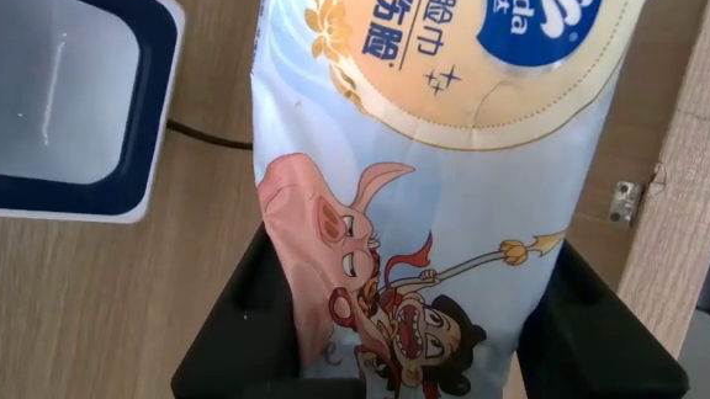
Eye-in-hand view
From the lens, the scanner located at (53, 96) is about 146 mm away.
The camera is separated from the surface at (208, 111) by 256 mm.
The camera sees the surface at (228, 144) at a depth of 273 mm.
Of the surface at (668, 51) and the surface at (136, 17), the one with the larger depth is the surface at (668, 51).
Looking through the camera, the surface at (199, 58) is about 242 mm away.
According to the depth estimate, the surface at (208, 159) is 266 mm from the camera.
